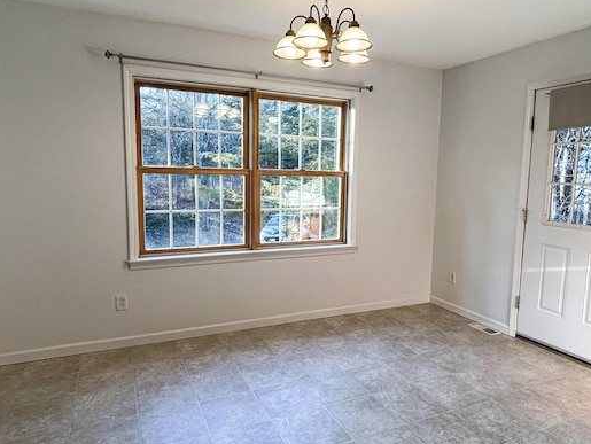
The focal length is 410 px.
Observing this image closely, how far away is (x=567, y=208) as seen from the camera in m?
3.04

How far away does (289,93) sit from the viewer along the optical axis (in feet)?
11.8

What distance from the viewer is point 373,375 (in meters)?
2.78

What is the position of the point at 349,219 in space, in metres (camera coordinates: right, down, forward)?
(0.53, -0.02, 3.97)

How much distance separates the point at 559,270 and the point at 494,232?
0.66 metres

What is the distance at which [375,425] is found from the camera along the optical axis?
2218 millimetres

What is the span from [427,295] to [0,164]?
3.96 m

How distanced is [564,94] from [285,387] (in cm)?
290

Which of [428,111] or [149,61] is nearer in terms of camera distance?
[149,61]

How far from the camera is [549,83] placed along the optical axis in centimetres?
311

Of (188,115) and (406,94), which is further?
(406,94)

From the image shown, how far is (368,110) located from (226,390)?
108 inches

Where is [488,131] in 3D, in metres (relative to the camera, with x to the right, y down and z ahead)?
(1.75, -0.82, 3.66)

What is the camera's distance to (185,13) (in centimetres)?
290

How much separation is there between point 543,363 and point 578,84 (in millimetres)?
2056

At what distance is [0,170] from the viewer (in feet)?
9.14

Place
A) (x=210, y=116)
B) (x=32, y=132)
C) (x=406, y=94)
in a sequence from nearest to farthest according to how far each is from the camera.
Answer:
(x=32, y=132), (x=210, y=116), (x=406, y=94)

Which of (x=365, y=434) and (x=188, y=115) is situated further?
(x=188, y=115)

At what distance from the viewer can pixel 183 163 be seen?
333 centimetres

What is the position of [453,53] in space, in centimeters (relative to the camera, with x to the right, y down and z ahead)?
(140, -148, 357)

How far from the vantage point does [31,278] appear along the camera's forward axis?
9.60ft

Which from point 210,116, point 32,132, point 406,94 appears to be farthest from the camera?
point 406,94

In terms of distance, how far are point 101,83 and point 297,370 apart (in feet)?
8.09
